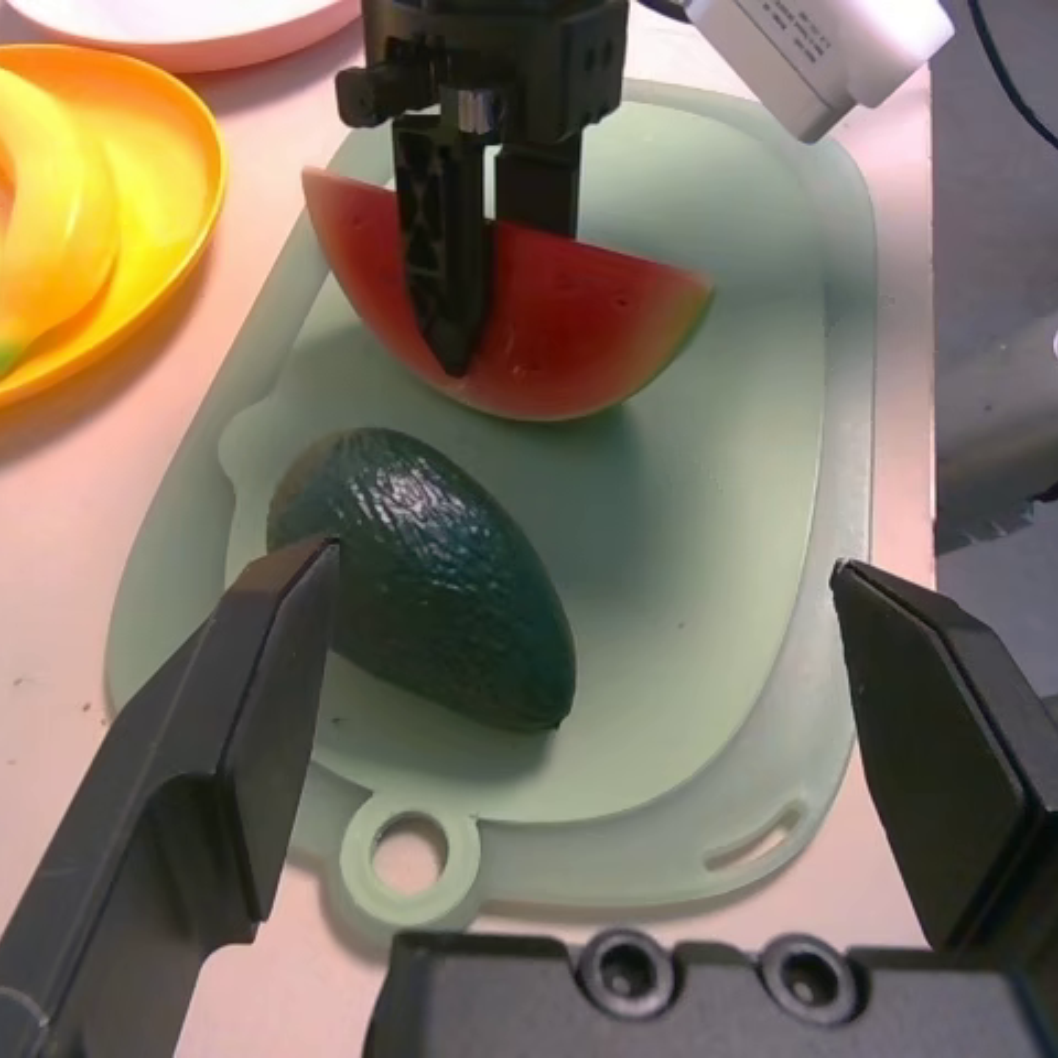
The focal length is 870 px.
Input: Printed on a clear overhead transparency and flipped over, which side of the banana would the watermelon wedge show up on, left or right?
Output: left
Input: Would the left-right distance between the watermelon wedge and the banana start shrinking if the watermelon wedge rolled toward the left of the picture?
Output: yes
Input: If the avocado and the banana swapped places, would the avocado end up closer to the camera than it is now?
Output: no
